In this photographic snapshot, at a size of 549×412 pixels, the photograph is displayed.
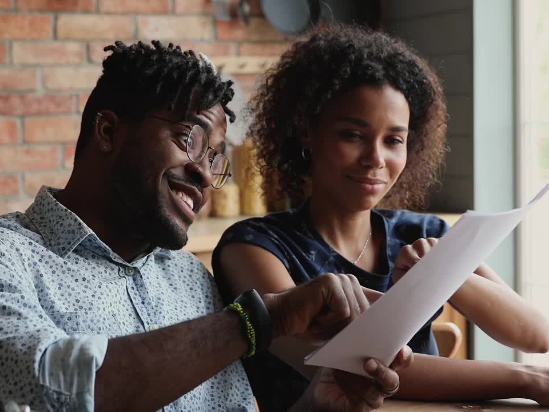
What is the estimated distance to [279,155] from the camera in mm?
1943

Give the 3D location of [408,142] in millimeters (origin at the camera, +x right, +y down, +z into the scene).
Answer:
(337, -160, 1986)

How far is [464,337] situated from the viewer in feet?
10.2

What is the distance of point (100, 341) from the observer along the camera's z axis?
1.03 meters

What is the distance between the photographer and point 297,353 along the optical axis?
154 cm

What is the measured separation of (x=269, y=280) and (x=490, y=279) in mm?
524

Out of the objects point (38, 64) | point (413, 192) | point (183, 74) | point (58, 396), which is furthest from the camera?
point (38, 64)

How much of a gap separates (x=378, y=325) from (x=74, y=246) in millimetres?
526

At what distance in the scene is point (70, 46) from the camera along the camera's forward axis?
3.05m

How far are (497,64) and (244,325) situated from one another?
231cm

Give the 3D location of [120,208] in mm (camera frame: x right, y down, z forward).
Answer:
(-267, 3, 1378)

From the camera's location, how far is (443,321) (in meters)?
3.03

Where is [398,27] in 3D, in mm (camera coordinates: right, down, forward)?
(537, -769, 3396)

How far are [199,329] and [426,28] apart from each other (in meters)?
2.44

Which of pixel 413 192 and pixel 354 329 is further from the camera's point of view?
pixel 413 192

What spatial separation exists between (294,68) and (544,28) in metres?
1.62

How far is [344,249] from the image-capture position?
5.89 ft

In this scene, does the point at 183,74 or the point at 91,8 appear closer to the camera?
the point at 183,74

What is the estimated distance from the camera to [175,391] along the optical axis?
42.1 inches

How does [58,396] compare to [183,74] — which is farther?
[183,74]

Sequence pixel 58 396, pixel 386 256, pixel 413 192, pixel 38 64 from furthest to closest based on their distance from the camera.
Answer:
pixel 38 64, pixel 413 192, pixel 386 256, pixel 58 396

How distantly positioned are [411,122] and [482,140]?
4.01ft

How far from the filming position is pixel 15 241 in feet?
4.09
